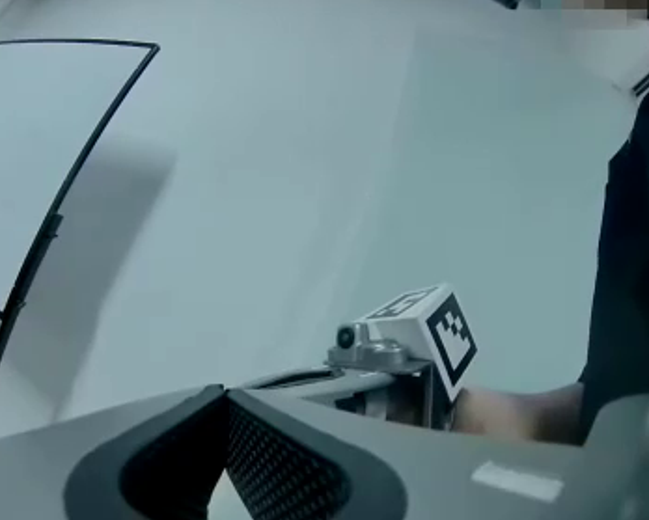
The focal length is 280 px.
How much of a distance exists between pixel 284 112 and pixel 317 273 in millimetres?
519

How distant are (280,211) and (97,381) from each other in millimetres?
770

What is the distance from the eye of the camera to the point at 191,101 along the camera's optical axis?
2.700 feet

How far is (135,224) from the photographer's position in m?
0.727

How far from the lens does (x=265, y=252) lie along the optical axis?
0.762 meters

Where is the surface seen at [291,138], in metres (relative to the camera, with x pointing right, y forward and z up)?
(-0.085, 0.831, 0.371)

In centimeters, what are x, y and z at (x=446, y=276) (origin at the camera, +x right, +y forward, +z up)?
(34.4, 82.1, -4.6)

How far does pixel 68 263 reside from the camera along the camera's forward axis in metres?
0.664

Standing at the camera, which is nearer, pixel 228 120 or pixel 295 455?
pixel 295 455

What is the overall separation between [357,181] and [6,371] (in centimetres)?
139.1

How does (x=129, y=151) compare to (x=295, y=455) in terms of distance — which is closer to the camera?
(x=295, y=455)

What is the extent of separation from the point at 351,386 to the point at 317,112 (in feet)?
2.843

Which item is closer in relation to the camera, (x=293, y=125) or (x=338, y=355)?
(x=338, y=355)

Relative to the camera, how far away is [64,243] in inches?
26.53

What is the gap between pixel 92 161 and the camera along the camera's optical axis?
73.5 centimetres

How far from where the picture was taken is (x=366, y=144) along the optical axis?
85.7cm

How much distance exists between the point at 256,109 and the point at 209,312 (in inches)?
26.21

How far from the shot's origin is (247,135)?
82.1 cm

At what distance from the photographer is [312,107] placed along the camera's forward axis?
0.859 m

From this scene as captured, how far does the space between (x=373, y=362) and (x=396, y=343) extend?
0.022 metres

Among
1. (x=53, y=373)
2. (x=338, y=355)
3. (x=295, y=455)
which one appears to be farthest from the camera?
(x=53, y=373)

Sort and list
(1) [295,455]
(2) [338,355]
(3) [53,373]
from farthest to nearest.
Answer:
(3) [53,373]
(2) [338,355]
(1) [295,455]

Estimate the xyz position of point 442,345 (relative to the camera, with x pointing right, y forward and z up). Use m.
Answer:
(0.091, 0.216, -0.063)
